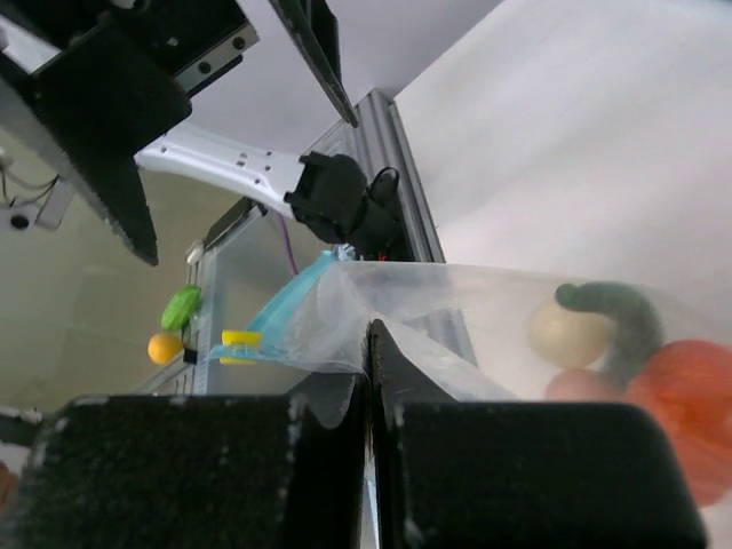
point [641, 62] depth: 40.7 centimeters
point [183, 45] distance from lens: 21.4 centimeters
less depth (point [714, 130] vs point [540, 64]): point [714, 130]
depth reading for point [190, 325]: 84.1 centimeters
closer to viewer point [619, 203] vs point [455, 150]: point [619, 203]
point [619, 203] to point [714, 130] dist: 8.2 centimeters
